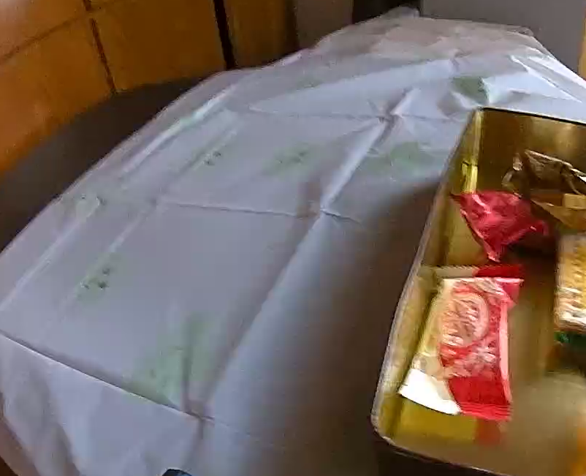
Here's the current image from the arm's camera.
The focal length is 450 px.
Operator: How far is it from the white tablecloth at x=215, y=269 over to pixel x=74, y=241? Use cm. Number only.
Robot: 17.4
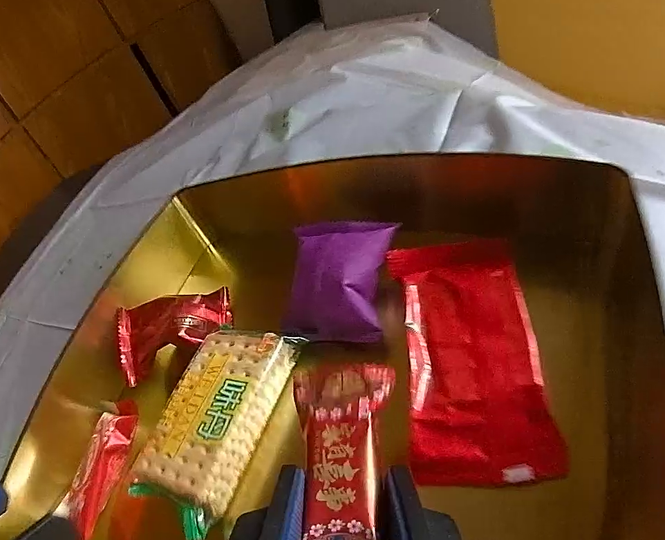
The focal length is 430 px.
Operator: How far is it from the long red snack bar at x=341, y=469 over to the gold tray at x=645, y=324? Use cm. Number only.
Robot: 12.1
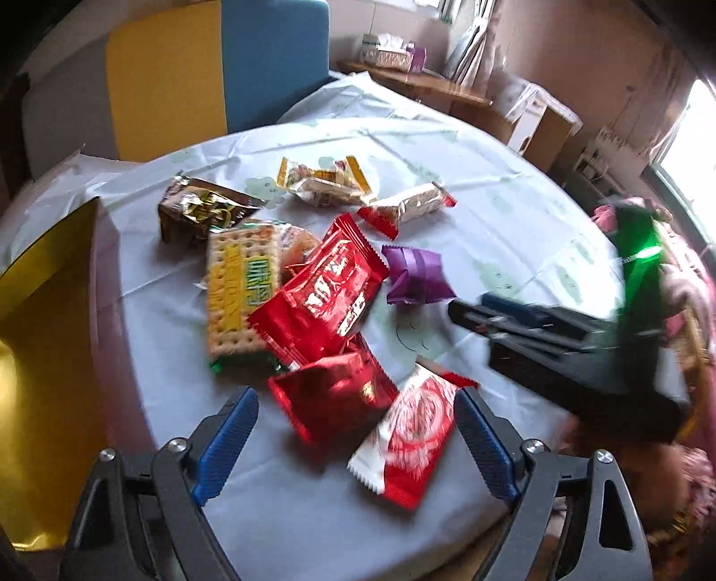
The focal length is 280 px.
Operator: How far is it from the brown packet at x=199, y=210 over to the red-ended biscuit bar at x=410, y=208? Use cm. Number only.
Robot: 20.9
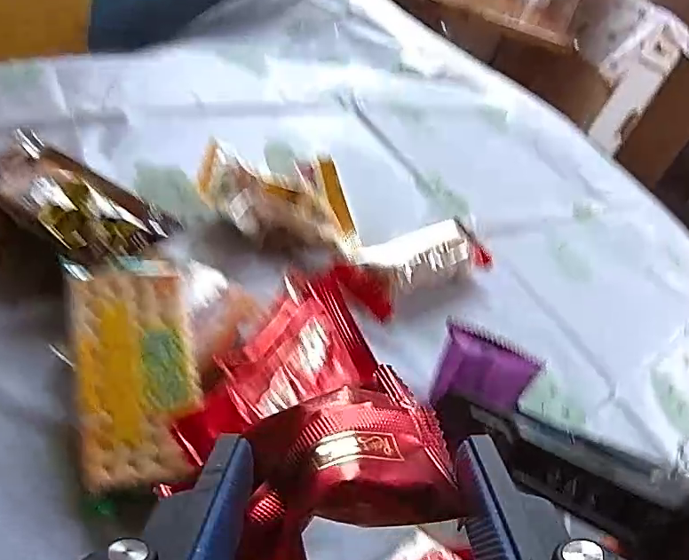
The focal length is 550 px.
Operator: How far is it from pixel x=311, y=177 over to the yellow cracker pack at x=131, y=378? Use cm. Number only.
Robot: 19.9
